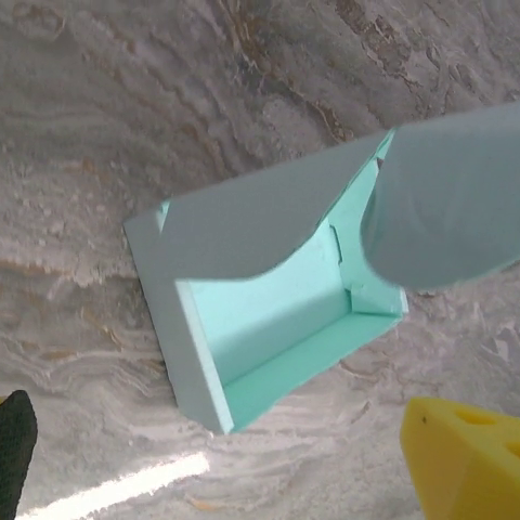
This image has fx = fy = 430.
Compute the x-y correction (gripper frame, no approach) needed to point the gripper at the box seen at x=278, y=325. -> 4.0 cm to the right, then 7.5 cm down.
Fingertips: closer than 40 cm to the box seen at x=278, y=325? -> Yes.
